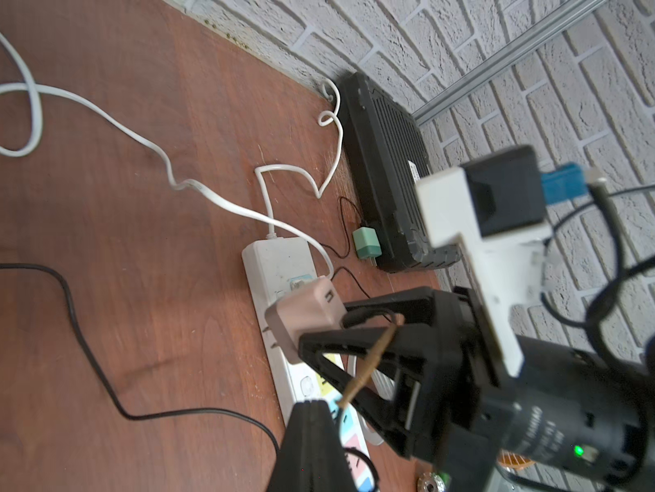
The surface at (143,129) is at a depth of twenty-five centimetres.
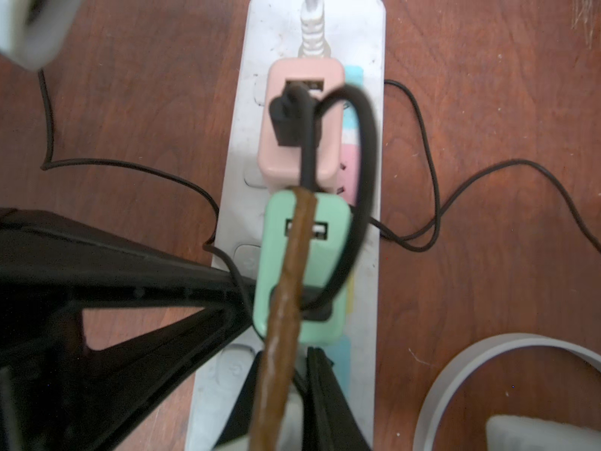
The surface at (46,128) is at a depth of sixteen centimetres.
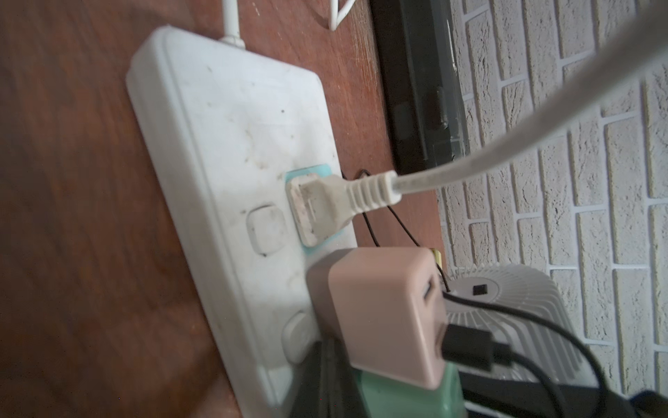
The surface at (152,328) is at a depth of eight centimetres.
